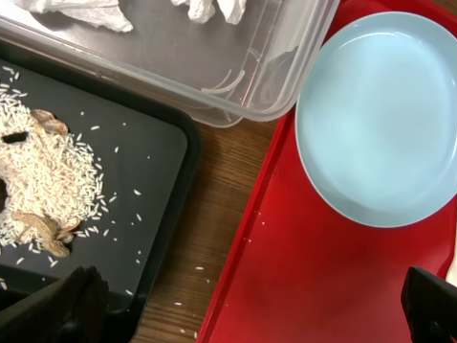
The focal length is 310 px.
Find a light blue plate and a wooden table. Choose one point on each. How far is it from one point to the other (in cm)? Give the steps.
Light blue plate: pixel (388, 114), depth: about 28.6 cm
Wooden table: pixel (221, 230), depth: about 27.1 cm
Gap in the image plane: about 18.5 cm
Depth gap = 28.6 - 27.1 = 1.5 cm
Total distance = sqrt(gap in the image plane^2 + depth gap^2) = sqrt(18.5^2 + 1.5^2) = 18.6 cm
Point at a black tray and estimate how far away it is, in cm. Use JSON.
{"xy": [155, 157], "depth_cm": 25.0}
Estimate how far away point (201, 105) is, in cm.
25.1
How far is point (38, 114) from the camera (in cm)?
22.8
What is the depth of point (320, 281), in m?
0.29
